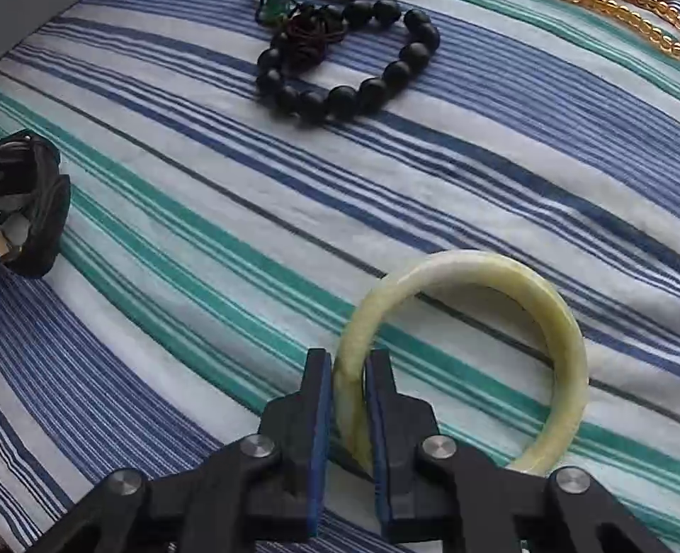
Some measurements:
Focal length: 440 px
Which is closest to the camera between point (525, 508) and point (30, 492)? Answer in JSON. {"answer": "point (525, 508)"}
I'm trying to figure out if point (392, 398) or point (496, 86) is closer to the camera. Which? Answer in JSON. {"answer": "point (392, 398)"}
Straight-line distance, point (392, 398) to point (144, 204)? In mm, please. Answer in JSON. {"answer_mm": 127}
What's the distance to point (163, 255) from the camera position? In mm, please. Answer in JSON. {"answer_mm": 155}
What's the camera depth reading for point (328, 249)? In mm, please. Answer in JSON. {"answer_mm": 146}
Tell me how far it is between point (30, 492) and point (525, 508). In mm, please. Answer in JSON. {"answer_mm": 187}
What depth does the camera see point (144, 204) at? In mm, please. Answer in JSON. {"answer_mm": 164}
